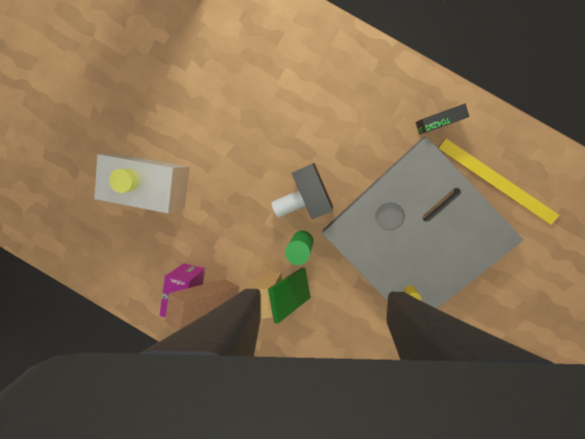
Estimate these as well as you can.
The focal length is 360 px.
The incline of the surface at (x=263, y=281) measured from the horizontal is 90°.
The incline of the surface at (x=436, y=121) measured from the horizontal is 0°.
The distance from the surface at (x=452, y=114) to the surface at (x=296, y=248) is 24.8 centimeters.
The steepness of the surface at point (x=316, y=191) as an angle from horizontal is 1°.
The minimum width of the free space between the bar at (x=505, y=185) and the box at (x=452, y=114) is 1.6 centimeters.
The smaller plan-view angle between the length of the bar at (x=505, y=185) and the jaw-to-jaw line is 33°.
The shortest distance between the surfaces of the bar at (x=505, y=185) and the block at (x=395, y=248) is 0.5 centimeters.
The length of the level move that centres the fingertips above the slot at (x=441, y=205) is 13.7 centimeters.
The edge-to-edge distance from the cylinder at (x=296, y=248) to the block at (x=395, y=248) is 1.8 centimeters.
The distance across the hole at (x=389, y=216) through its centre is 3.8 centimeters.
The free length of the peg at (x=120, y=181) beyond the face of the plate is 1.6 centimeters.
